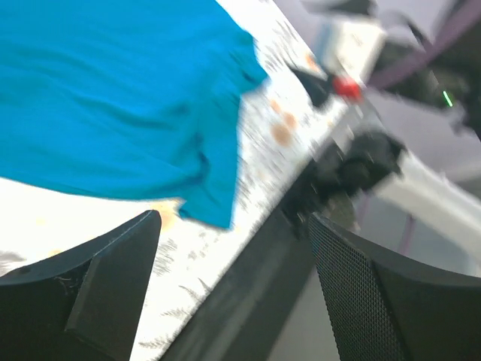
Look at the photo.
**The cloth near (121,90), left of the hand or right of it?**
Left

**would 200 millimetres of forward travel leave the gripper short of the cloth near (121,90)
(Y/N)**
Y

